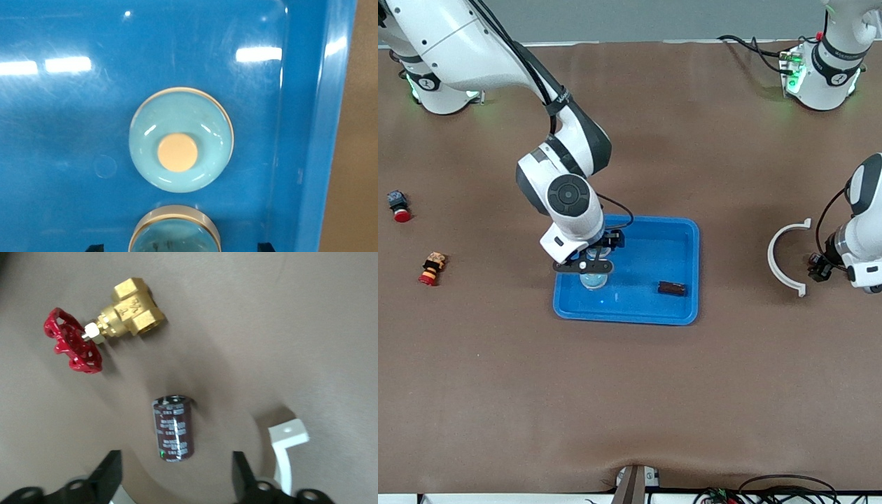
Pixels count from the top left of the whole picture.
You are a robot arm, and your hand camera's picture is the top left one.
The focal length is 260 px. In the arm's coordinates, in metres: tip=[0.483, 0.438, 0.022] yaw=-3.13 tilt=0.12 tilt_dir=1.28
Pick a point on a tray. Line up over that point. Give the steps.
Tray: at (49, 160)
Spot straight below the gripper: (180, 248)
Error right in the image ≈ -0.089 m
Error up in the image ≈ 0.052 m
Image right, in the arm's axes = (cos(yaw), sin(yaw)) = (cos(-3.13), sin(-3.13)) = (-1.000, -0.012)
Image up, in the arm's axes = (-sin(yaw), cos(yaw)) = (0.012, -1.000)
Move = error right * image right + error up * image up = -0.089 * (-1.000, -0.012) + 0.052 * (0.012, -1.000) = (0.090, -0.051) m
New position = tip + move = (0.483, 0.438) + (0.090, -0.051) = (0.573, 0.387) m
Length of the move = sqrt(0.090^2 + (-0.051)^2) = 0.103 m
Lined up already (within 0.02 m)? 0.103 >= 0.02, so no
